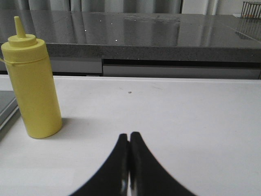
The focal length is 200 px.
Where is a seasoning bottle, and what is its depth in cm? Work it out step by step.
Pixel: (33, 81)
Edge pixels: (16, 34), (53, 134)
Size in the image = √((53 - 16)² + (134 - 34)²) = 107 px
True size ≈ 17.5 cm
Distance = focal length · true size / size in the image = 200 · 17.5 / 107 = 32.7 cm
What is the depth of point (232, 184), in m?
0.280
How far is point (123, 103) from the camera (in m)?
0.462
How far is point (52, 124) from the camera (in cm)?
35.7
